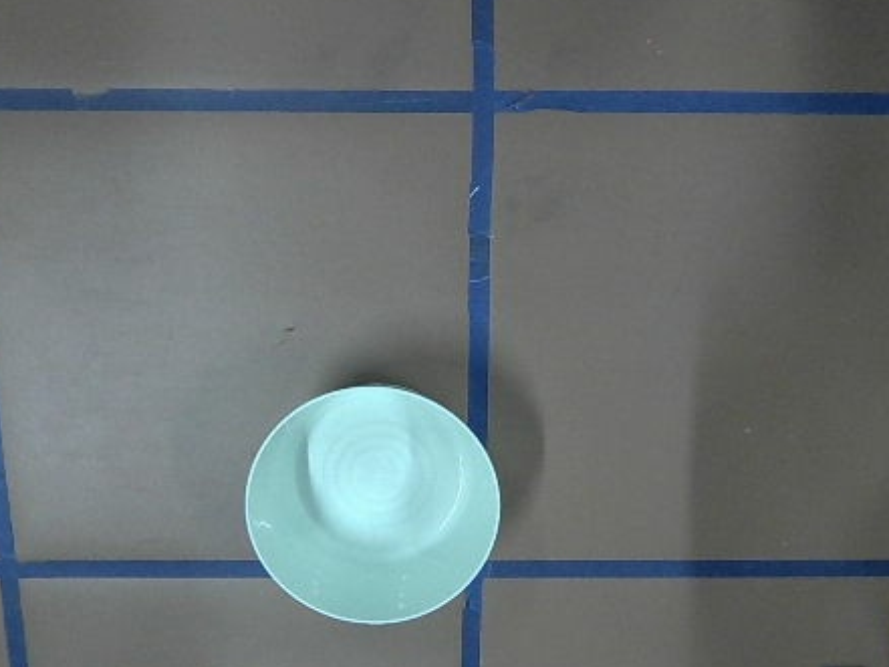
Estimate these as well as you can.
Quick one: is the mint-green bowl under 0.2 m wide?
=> yes
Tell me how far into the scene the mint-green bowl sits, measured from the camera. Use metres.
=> 0.478 m
